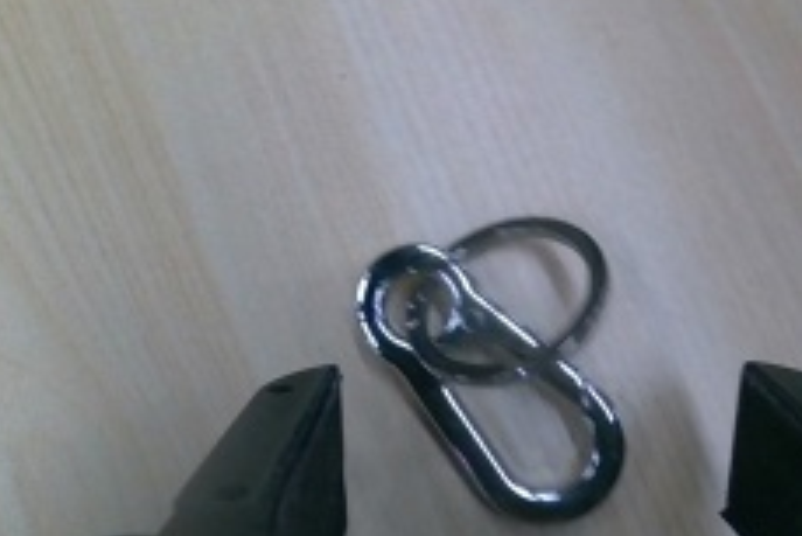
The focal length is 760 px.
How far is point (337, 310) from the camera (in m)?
0.12
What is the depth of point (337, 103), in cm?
12.2
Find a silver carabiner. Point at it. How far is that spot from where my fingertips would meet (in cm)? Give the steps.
Where the fingertips would meet: at (531, 418), depth ≈ 11.2 cm
Silver carabiner: at (418, 260), depth ≈ 11.9 cm
Forward = object depth - fingertip depth = 11.9 - 11.2 = 0.7 cm
Right of the fingertips ≈ -1.7 cm
Down from the fingertips ≈ -2.4 cm
Total distance = √(forward² + right² + down²) = √(0.7² + (-1.7)² + (-2.4)²) = 3.0 cm
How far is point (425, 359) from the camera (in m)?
0.12
